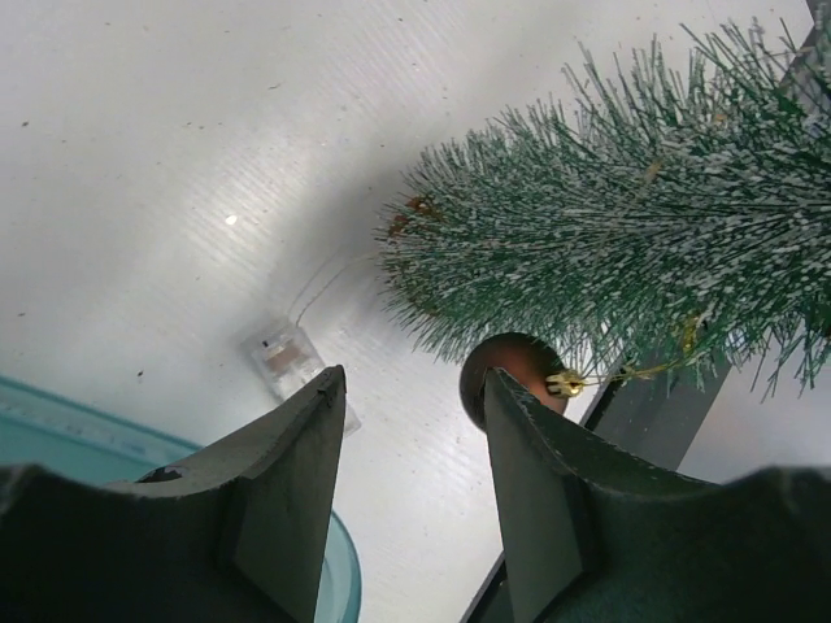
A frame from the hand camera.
If the arm was aimed at the tree at (651, 221) but stopped at the brown bauble at (523, 356), on which side of its target did it miss, left or right?
=> left
If the tree at (651, 221) must end up exactly halfway across the photo, which way does it travel, right or left?
=> left
In pixel coordinates where y counts downward from the top row, which of the brown bauble at (523, 356) or the tree at (651, 221) has the larger y value?
=> the brown bauble
To move the teal tray at (91, 447) away from the middle of the image, do I slide it left or right?
=> left
If the image is revealed gradually from the bottom up, which of the brown bauble at (523, 356) or the tree at (651, 221) appears first?
=> the brown bauble
